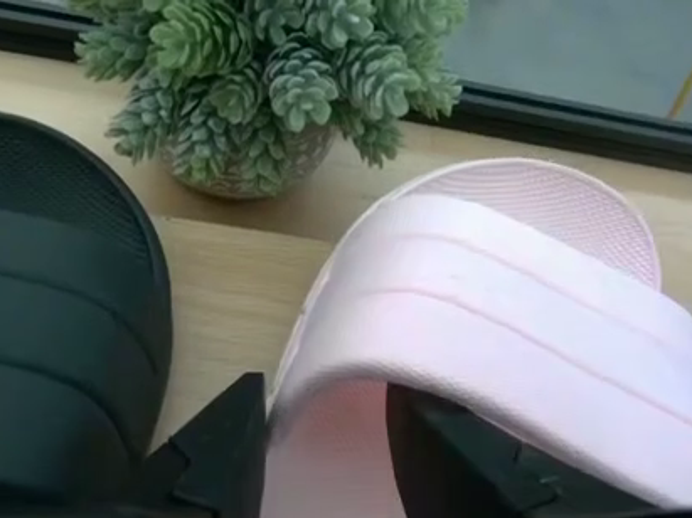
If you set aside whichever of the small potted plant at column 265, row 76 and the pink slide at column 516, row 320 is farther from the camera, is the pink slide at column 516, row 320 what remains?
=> yes
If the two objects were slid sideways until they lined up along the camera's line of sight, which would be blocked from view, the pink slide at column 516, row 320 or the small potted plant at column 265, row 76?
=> the small potted plant
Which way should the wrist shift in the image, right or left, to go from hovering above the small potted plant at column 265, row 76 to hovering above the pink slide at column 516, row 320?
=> right
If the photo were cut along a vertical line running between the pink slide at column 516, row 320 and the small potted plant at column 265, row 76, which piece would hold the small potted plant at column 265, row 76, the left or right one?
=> left
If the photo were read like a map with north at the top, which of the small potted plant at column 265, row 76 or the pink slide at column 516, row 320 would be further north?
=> the small potted plant
